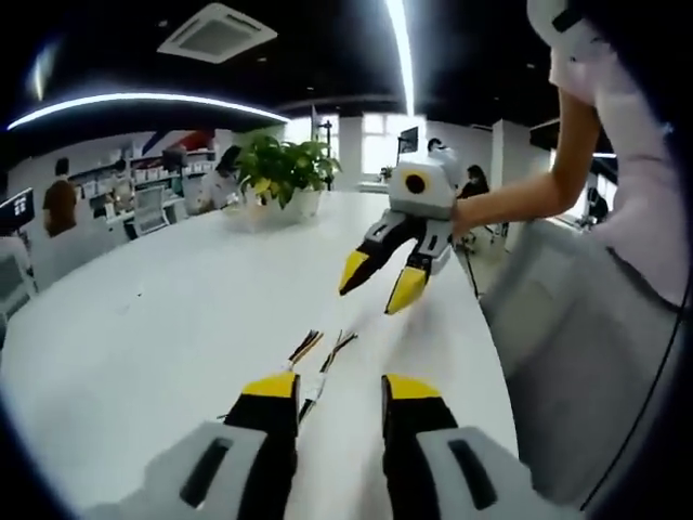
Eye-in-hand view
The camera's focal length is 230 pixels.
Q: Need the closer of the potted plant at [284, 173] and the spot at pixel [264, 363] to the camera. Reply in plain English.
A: The spot at pixel [264, 363] is closest.
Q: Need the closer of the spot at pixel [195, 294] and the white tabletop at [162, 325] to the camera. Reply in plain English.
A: The white tabletop at [162, 325] is closest.
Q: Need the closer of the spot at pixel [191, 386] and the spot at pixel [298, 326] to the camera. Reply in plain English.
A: The spot at pixel [191, 386] is closest.
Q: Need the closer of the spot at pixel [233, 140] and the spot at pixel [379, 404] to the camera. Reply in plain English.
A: The spot at pixel [379, 404] is closest.
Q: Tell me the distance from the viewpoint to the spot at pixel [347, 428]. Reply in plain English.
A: 0.157 m from the camera.
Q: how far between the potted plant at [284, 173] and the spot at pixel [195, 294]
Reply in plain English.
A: Somewhere around 0.479 m.
